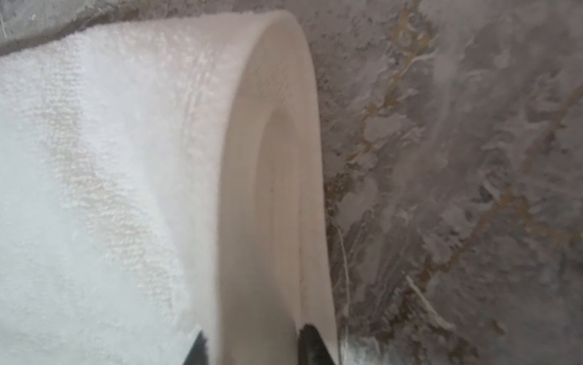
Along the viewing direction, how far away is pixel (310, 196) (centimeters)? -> 10.7 cm
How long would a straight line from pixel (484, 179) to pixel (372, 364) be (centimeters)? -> 6.1 cm
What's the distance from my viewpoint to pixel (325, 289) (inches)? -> 4.4 in
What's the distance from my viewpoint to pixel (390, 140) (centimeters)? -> 10.0 cm
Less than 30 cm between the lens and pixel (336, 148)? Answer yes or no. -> yes
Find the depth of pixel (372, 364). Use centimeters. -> 11.2 cm
